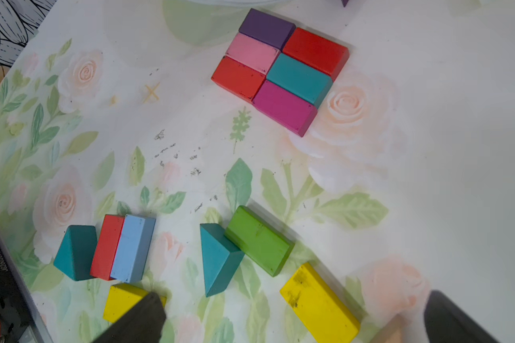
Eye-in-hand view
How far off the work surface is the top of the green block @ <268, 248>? 1.5 centimeters
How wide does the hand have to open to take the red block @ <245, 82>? 3.0 centimeters
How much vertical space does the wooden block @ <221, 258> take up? 3.0 centimeters
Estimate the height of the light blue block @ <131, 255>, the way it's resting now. 1.6 centimeters
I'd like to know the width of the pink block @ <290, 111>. 2.9 centimeters
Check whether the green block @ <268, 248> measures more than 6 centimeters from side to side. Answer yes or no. no
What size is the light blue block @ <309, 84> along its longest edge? 6.3 centimeters
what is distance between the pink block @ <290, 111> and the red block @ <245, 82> 6.1 centimeters
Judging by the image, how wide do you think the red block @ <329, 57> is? 2.9 centimeters
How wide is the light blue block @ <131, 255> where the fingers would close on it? 3.2 centimeters
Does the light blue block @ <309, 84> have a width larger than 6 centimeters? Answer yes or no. no
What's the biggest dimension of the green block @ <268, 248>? 6.0 centimeters
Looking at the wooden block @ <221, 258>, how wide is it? 3.4 centimeters
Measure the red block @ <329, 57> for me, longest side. 6.3 centimeters
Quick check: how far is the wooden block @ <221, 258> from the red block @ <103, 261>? 15.3 centimeters
